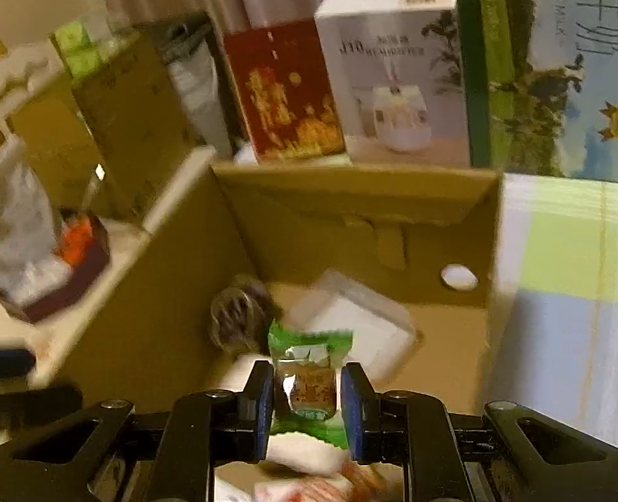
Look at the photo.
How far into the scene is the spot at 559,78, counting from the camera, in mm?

around 362mm

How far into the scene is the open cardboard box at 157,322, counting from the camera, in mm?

around 309mm

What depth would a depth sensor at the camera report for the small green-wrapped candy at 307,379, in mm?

around 137mm

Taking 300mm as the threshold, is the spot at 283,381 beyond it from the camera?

no

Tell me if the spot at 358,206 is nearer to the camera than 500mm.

yes

